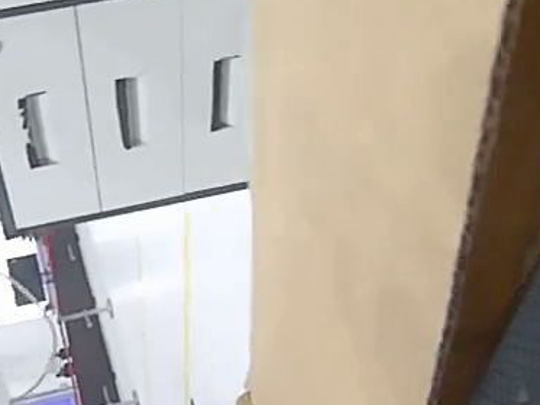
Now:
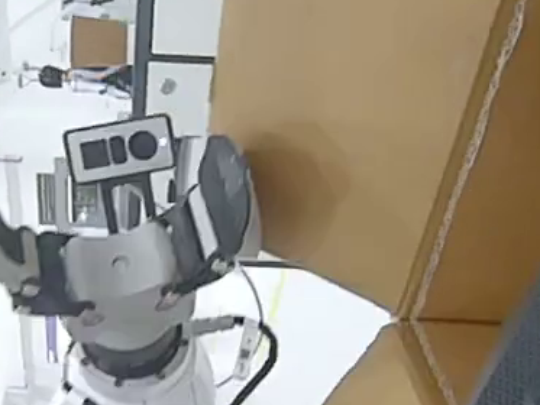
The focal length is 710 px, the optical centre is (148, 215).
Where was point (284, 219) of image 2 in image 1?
moved
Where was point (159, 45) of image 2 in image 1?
out of view
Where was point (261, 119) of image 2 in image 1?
moved
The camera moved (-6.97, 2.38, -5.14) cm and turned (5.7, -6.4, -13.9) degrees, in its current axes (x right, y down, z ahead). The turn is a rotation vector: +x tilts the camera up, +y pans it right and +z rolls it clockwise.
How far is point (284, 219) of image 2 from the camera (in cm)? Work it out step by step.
Match in image 1: it moved, so can't triangulate
Estimated depth ≈ 36.8 cm
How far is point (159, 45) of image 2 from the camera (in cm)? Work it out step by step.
Match in image 1: out of view, so can't triangulate
Estimated depth ≈ 90.2 cm
